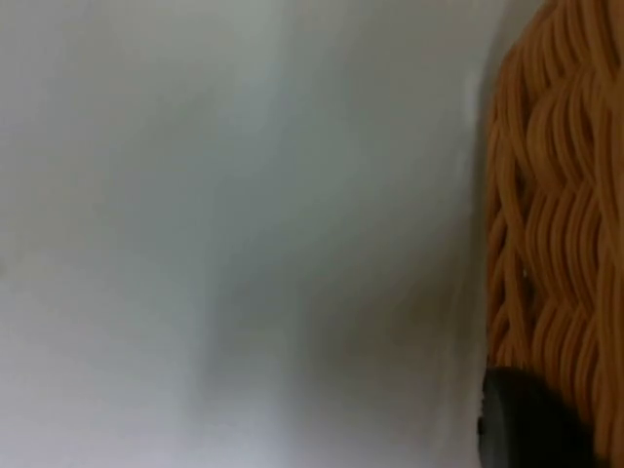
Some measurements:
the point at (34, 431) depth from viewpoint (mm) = 130
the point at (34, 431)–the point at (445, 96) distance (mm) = 128
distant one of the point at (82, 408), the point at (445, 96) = point at (445, 96)
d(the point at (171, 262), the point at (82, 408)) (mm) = 37
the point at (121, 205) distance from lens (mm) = 133
